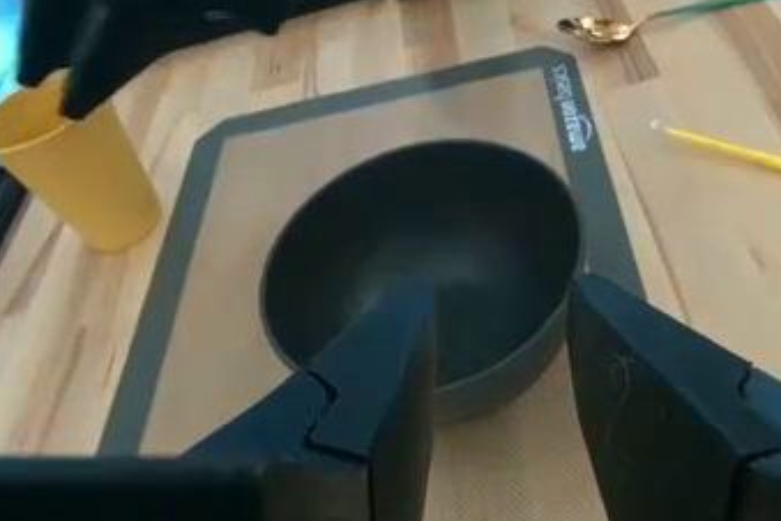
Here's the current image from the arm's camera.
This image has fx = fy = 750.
Of the right or left border of the picture, which does the yellow cup sit nearer to?
A. right B. left
B
If the yellow cup were pushed a little toward the left edge of the frame, would it get farther from the centre?
A. no B. yes
B
